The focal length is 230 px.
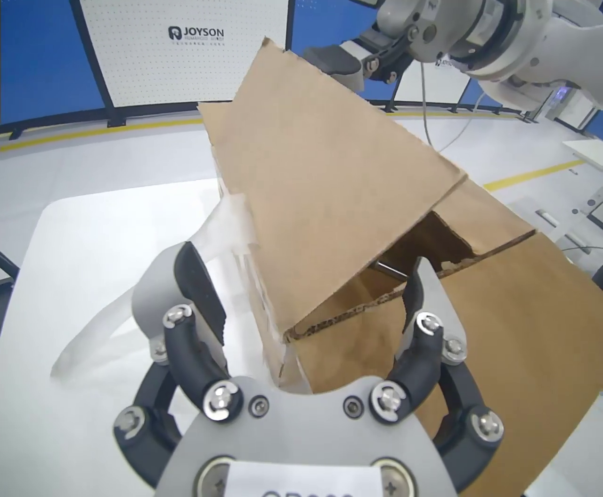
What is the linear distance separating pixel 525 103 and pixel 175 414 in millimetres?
488

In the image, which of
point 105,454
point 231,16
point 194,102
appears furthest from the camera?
point 194,102

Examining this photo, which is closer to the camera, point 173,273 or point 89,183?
point 173,273

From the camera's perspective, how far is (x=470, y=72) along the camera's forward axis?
189 millimetres

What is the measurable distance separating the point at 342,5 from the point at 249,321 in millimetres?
2569

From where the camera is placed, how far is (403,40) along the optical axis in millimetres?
148

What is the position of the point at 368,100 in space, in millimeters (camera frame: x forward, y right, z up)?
(2552, 719, 1725)

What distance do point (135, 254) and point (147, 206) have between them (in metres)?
0.111

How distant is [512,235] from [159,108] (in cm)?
242.3

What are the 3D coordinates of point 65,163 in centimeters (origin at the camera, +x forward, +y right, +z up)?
(135.9, -157.7, 55.9)

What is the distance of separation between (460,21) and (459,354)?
8.50 inches

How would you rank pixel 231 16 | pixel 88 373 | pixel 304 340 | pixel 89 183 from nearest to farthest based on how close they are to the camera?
1. pixel 304 340
2. pixel 88 373
3. pixel 89 183
4. pixel 231 16

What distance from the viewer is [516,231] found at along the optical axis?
0.230 m

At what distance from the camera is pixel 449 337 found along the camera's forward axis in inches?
3.30

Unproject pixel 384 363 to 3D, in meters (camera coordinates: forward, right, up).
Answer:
(0.134, 0.047, -0.070)

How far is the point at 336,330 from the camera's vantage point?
0.143 meters

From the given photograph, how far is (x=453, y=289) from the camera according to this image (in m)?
0.172

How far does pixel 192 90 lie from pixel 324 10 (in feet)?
4.136

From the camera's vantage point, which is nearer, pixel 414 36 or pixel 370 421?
pixel 370 421

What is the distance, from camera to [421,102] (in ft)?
9.237

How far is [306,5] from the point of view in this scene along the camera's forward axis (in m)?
1.646

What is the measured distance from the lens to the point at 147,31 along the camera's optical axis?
55.62 inches
